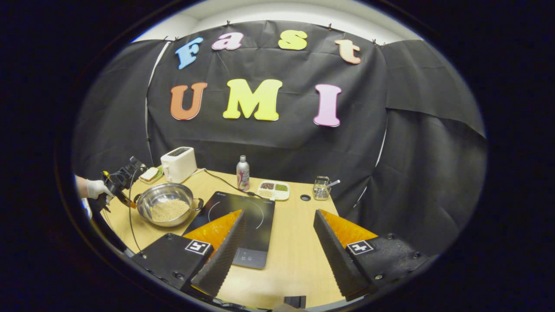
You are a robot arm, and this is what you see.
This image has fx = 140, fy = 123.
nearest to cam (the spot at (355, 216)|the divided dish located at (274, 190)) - the divided dish located at (274, 190)
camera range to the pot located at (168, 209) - 40.8 centimeters
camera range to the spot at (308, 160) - 89.9 centimeters
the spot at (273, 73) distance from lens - 73.6 centimeters
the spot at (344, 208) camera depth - 102.2 centimeters
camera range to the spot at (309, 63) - 68.4 centimeters
